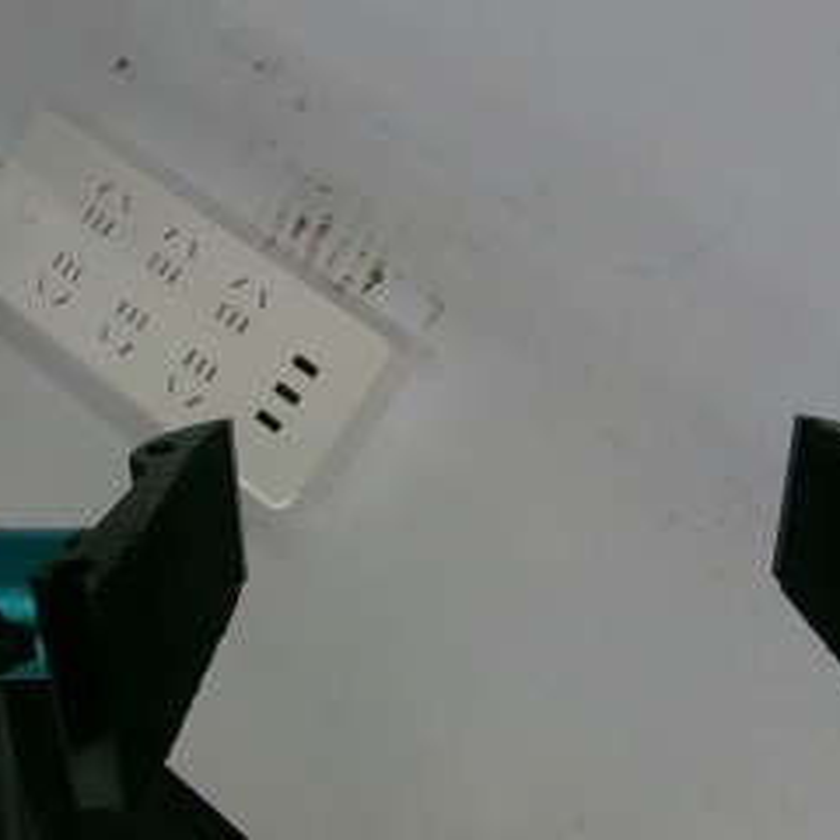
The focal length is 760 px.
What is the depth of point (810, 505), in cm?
9.9
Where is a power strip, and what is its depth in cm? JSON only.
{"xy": [148, 288], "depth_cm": 33.8}
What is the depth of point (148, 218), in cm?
34.2
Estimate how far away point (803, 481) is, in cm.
10.2
